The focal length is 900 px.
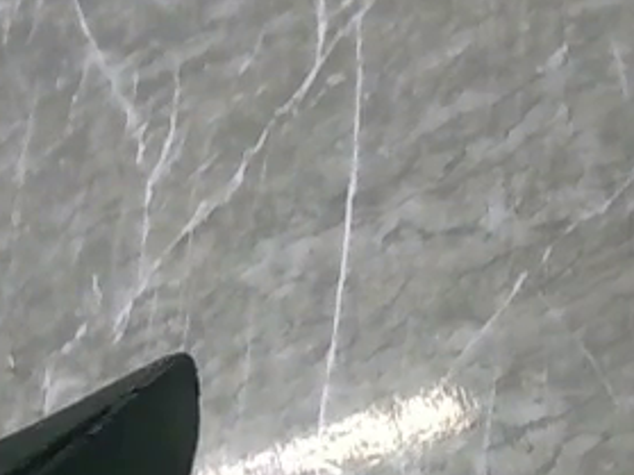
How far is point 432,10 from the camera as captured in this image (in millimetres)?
425

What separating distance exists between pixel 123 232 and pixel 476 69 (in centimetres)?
19.0

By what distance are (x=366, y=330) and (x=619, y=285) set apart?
0.112 metres

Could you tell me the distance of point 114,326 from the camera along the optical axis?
448mm

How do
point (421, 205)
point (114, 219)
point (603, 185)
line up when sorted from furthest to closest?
point (114, 219)
point (421, 205)
point (603, 185)

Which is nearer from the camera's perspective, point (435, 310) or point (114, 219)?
point (435, 310)

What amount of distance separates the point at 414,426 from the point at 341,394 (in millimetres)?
36

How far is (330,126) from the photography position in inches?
16.94

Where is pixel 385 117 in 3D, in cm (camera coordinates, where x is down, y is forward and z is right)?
(-5.6, 42.1, 3.3)

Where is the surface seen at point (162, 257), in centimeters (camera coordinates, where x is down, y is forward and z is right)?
(1.0, 44.7, -7.3)

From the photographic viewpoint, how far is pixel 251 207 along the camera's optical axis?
1.429ft

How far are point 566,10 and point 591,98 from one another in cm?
4.5

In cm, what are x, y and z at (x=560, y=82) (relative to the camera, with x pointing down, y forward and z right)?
(-6.9, 39.2, 10.9)

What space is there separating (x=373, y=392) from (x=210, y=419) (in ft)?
0.260

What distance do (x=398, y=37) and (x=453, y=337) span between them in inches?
5.79

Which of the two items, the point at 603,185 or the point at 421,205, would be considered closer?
the point at 603,185

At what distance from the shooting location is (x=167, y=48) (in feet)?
1.565

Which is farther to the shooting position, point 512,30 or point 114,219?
point 114,219

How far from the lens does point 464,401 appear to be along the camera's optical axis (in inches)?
14.70

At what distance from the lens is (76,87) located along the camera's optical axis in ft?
1.616

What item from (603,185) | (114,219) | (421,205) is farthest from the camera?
(114,219)

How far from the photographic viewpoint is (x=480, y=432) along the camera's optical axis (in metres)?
0.368

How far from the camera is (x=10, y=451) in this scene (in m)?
0.110
